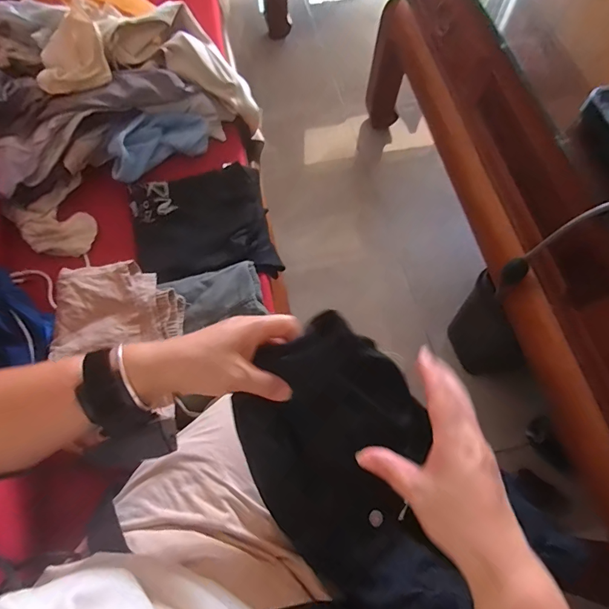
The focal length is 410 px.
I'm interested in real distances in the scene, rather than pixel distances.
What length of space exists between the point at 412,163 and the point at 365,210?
19.1 centimetres

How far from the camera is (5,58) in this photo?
0.696 meters

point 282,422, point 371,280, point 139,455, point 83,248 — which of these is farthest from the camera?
point 371,280

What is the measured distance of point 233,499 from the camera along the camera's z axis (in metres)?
0.400

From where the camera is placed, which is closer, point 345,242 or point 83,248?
point 83,248

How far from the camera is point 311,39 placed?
172.5 centimetres

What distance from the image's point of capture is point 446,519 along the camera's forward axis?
10.62 inches

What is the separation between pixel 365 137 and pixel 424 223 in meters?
0.494

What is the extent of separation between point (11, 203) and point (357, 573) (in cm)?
74.6

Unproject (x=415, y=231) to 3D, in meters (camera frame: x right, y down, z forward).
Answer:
(0.327, -0.213, 1.234)

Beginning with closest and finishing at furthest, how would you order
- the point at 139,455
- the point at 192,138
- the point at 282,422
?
the point at 139,455 → the point at 282,422 → the point at 192,138

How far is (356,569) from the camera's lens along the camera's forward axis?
0.399 m

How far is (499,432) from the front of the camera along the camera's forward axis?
108.0cm

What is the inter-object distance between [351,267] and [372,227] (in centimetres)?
13.9

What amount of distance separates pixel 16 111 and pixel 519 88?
0.875 meters

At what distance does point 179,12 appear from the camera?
30.10 inches

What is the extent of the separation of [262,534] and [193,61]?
747mm

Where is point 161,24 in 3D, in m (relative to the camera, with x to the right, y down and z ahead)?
(-0.248, -0.483, 0.741)

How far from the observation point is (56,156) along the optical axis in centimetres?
68.4

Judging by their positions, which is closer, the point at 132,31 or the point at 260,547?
the point at 260,547

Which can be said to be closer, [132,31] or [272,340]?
[272,340]

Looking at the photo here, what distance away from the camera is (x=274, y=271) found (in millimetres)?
702

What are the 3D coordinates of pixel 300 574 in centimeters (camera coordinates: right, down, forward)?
(-0.4, 26.3, 38.5)
